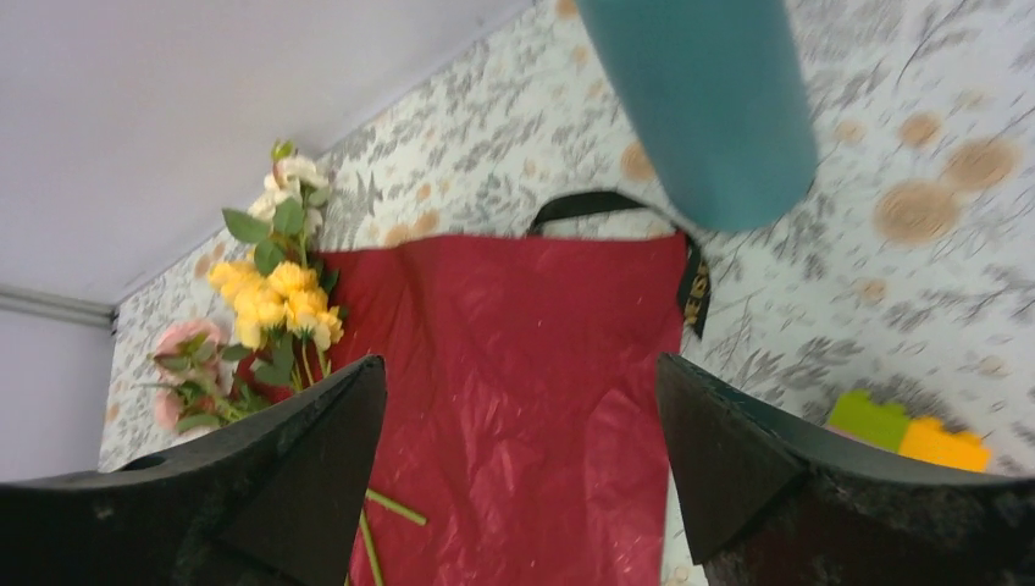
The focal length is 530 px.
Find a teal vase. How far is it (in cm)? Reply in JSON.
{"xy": [698, 55], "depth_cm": 21.3}
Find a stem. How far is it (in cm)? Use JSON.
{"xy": [404, 512], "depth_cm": 43.5}
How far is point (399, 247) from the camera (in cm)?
52.0
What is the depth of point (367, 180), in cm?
59.7
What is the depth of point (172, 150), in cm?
62.6
